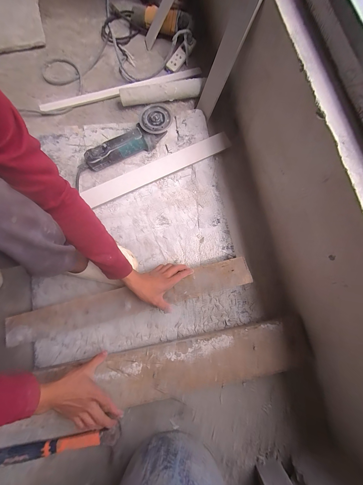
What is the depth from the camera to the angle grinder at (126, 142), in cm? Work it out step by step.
Opposite edges: (89, 169), (169, 111)
Actual size across the line of sight ≈ 31.4 cm
Size in pixels = √((169 - 89)² + (169 - 111)²) = 99 px
Focal length ≈ 200 px
Distance from the camera = focal length × actual size / size in pixels = 200 × 31.4 / 99 = 63.4 cm
